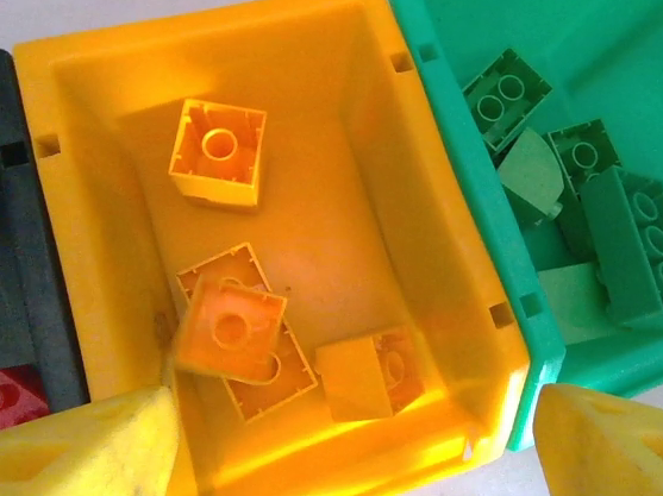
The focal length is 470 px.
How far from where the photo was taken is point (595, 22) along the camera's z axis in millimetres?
208

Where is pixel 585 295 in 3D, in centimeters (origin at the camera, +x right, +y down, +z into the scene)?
(10.6, 2.0, 19.1)

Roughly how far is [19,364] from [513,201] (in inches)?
8.62

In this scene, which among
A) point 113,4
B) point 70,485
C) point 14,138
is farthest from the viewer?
point 113,4

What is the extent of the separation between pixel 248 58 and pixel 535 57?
0.522ft

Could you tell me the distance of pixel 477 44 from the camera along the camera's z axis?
0.21 meters

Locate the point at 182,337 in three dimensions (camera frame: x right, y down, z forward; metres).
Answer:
(-0.051, 0.031, 0.164)

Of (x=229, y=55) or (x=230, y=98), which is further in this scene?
(x=230, y=98)

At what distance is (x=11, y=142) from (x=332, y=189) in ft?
0.41

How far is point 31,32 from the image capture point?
224 mm

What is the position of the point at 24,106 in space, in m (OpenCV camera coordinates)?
(-0.091, -0.042, 0.139)

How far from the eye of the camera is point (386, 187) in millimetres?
191

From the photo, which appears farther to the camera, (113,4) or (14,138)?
(113,4)

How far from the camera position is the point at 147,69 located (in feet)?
0.51

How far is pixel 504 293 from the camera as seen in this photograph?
0.14 metres

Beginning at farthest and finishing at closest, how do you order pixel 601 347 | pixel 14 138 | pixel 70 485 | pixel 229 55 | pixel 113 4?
pixel 113 4 → pixel 601 347 → pixel 229 55 → pixel 14 138 → pixel 70 485

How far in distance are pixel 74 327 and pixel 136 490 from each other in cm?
6.7

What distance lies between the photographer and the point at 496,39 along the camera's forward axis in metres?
0.21

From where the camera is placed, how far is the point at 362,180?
0.22 metres

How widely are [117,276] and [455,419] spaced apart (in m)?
0.13

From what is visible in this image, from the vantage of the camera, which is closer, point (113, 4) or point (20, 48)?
point (20, 48)

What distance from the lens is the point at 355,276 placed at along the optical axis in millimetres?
215

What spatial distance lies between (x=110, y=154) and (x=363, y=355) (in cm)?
12.1
